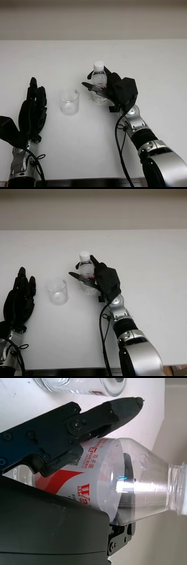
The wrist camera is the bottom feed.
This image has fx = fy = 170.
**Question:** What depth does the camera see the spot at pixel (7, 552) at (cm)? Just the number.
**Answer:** 5.5

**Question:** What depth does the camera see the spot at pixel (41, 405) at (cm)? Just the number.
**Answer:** 17.8

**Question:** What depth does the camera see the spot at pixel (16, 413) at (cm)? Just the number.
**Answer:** 15.7

